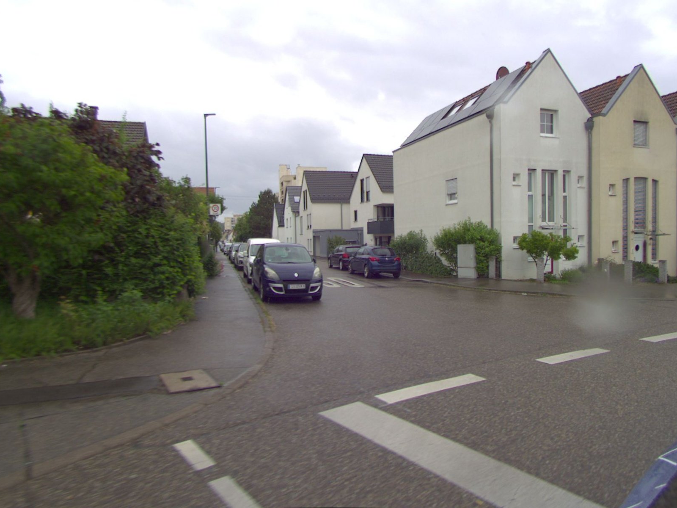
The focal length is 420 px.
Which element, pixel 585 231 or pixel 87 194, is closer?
pixel 87 194

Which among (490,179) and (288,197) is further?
(288,197)

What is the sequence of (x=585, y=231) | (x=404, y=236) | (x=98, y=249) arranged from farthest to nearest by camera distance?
(x=404, y=236) → (x=585, y=231) → (x=98, y=249)

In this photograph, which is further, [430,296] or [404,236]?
[404,236]

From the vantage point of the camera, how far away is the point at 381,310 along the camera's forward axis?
33.8 ft

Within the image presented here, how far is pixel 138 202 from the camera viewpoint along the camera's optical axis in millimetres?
8159

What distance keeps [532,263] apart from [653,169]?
8285mm

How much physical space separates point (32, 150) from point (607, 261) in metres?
18.2

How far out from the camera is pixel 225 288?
538 inches

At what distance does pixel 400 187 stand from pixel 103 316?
22.2 metres

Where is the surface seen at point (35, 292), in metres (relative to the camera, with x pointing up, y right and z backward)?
(-0.59, -4.82, -6.64)

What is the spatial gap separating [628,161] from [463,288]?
11.8 meters

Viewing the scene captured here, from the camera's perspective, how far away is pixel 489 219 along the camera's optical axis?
19.4m

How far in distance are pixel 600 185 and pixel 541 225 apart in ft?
11.8

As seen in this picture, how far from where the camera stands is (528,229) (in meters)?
19.3

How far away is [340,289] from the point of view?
1468 cm

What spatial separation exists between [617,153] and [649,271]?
18.3 feet

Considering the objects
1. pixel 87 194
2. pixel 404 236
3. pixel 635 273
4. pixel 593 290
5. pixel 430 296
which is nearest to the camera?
pixel 87 194

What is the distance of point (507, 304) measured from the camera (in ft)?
37.7

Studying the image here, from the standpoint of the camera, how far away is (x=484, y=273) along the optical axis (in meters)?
18.6

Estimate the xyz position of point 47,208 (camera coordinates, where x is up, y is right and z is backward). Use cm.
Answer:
(73, -495, -708)

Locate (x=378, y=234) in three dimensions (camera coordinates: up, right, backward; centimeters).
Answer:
(170, 366, -3837)

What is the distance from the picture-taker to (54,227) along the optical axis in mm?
6032
